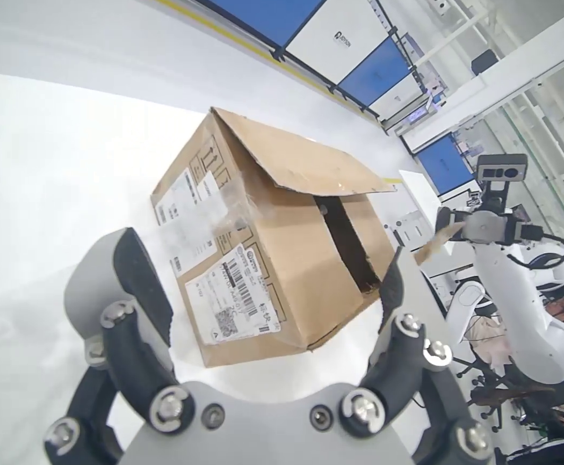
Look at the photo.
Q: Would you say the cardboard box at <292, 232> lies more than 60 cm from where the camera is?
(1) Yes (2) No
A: 2
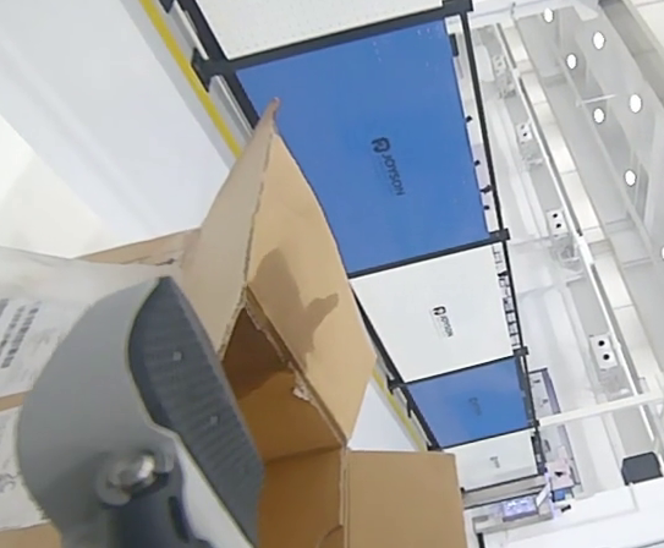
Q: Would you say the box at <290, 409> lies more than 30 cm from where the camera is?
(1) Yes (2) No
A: 1
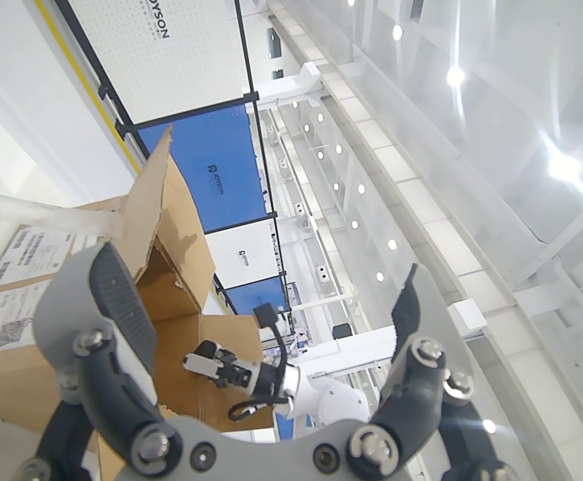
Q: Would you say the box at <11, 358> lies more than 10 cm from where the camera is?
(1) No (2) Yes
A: 2
